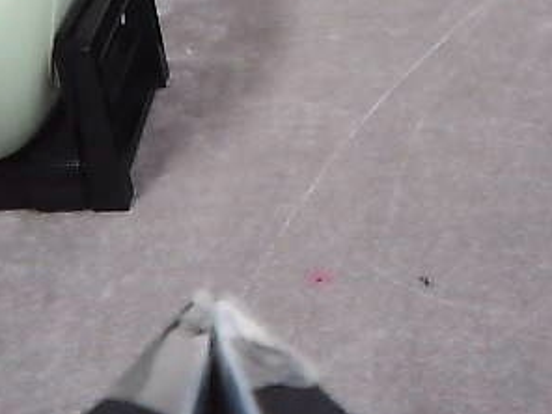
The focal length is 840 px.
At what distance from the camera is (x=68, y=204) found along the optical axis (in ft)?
1.172

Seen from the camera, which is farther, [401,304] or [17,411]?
[401,304]

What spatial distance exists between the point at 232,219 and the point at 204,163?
45 millimetres

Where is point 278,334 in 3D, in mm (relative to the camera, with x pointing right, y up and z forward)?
(1, -44, 292)

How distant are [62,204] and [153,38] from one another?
0.376 feet

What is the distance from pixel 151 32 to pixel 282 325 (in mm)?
195

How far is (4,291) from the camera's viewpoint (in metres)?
0.322

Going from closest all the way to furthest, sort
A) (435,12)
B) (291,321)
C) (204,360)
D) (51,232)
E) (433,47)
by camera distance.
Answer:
(204,360)
(291,321)
(51,232)
(433,47)
(435,12)

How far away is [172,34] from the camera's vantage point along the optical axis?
0.487 meters

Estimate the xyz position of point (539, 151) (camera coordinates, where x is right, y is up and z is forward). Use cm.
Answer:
(10.9, 2.3, 35.9)

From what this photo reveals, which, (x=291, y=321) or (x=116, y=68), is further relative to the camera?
(x=116, y=68)

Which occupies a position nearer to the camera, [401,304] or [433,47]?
[401,304]

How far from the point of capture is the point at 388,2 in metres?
0.491

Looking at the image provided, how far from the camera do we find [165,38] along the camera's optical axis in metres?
0.486

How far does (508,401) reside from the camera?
0.861 ft

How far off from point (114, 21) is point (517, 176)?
17.9cm

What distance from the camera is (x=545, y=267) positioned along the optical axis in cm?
30.5

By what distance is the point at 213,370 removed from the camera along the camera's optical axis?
0.371ft

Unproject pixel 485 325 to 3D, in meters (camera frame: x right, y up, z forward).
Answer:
(0.069, -0.039, 0.287)

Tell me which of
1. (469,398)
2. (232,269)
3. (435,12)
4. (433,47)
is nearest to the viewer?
(469,398)

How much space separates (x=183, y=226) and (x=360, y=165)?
0.082 metres

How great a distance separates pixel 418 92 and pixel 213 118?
0.100 meters

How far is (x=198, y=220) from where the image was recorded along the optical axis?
1.133 ft
